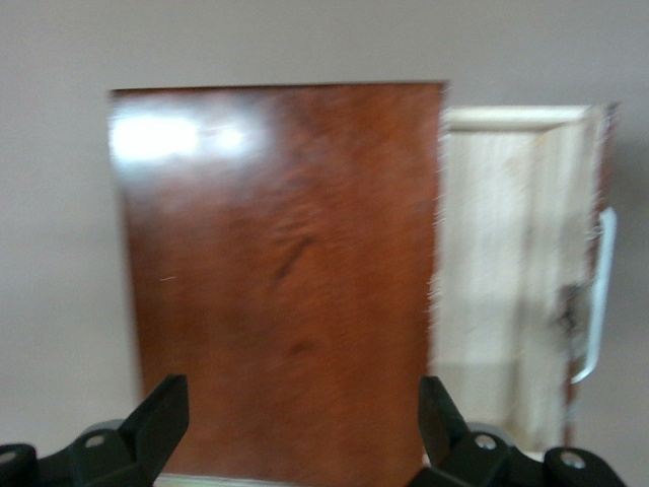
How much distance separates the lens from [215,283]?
323 millimetres

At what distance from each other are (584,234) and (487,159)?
10.8cm

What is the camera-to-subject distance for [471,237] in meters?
0.388

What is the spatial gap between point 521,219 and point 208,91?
0.305 metres

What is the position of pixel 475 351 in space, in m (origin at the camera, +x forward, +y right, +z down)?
(0.410, 0.154, 0.109)

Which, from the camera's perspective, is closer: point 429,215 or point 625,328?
point 429,215

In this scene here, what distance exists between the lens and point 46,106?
1.733ft

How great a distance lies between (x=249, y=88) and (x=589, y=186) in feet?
0.909

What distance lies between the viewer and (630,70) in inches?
17.79

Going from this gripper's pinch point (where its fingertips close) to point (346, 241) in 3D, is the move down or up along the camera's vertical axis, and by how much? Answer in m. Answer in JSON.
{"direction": "up", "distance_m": 0.067}

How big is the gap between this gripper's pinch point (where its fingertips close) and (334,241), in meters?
0.158

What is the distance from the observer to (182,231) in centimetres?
31.8

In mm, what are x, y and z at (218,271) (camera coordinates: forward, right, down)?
(320, -89, 19)

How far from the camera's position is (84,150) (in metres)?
0.534

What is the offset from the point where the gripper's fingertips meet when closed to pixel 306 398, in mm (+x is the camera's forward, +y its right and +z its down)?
(168, -7, 65)

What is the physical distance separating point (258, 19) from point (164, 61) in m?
0.132

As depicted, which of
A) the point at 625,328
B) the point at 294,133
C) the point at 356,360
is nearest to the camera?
the point at 294,133

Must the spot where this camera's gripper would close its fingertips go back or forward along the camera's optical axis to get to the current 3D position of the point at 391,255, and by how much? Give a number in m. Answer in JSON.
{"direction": "forward", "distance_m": 0.140}

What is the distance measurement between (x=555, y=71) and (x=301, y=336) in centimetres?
42.6

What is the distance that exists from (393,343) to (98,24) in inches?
21.11

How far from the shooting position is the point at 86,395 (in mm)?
603

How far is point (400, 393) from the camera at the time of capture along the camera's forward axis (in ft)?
1.062

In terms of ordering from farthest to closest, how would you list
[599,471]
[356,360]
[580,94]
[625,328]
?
[625,328] > [580,94] > [356,360] > [599,471]

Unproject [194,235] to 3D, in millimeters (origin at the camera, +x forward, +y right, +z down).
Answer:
(317, -108, -10)

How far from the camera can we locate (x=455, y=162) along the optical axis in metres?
0.375

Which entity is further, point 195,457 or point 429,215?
point 195,457
